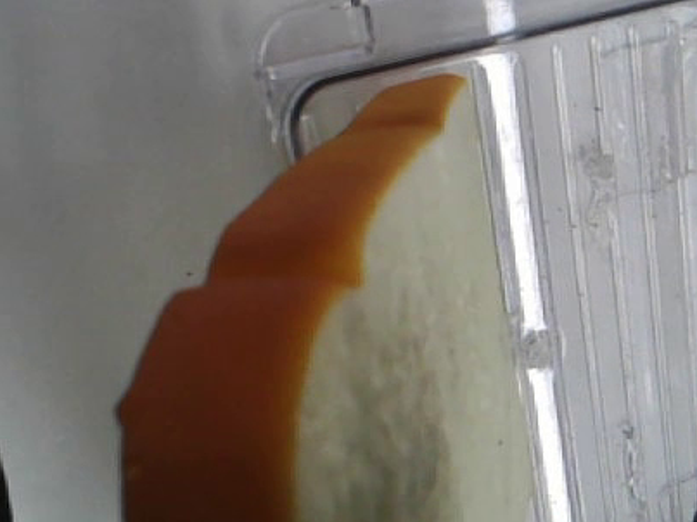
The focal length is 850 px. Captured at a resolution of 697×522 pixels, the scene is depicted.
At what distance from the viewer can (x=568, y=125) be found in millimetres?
220

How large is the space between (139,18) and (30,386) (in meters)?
0.08

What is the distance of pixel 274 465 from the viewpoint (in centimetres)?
8.5

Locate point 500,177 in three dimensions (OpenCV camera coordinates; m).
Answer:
(0.039, -0.021, 0.217)

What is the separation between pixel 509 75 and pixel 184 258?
0.09 meters

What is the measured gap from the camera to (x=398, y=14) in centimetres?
19.9

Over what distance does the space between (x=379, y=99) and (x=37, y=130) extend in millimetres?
72

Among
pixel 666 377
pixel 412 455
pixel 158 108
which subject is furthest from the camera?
pixel 666 377

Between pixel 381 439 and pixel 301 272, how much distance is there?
2.3 centimetres

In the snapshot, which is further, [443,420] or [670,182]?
[670,182]

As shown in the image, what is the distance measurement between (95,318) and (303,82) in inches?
2.79

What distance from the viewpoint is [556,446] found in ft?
0.78

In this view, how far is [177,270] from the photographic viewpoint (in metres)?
0.20

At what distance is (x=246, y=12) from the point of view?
189 mm

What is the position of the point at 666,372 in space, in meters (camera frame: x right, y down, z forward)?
(0.092, 0.032, 0.246)

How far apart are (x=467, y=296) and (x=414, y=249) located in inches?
1.27

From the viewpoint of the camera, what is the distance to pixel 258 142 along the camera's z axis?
19.5 cm

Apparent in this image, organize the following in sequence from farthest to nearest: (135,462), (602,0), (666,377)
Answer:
(666,377) > (602,0) > (135,462)

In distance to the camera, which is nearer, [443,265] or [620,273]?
[443,265]

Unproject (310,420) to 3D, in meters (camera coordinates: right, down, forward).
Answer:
(-0.004, 0.016, 0.087)

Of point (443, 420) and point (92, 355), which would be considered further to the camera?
point (92, 355)

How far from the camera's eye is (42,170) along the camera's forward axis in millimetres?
182

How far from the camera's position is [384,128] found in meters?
0.15
